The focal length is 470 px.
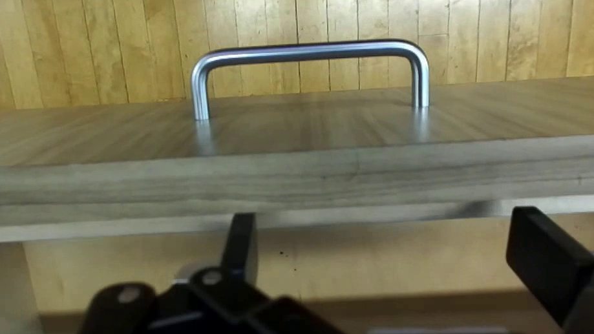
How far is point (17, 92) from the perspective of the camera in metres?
0.946

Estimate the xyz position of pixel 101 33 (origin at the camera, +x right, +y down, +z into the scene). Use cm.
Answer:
(-38.0, -25.9, 91.7)

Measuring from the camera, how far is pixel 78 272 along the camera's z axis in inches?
10.89

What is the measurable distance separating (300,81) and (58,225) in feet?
2.662

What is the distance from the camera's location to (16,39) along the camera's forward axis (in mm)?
919

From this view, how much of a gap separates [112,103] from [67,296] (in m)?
0.737

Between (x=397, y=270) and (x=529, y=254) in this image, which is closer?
(x=529, y=254)

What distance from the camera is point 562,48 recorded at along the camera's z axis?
3.027ft

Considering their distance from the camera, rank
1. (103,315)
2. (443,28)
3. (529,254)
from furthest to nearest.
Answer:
(443,28), (529,254), (103,315)

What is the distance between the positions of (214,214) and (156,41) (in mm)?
844

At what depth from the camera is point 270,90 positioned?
0.944 m

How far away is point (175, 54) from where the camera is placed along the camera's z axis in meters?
0.926

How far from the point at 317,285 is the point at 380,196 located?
140 mm

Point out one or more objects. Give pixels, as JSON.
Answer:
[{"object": "metal handle", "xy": [308, 53]}]

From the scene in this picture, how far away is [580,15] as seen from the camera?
0.907 metres

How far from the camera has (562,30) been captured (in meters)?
0.914

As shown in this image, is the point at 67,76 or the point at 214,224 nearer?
the point at 214,224

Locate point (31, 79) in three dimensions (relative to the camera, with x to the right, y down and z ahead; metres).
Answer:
(-0.530, -0.174, 0.940)
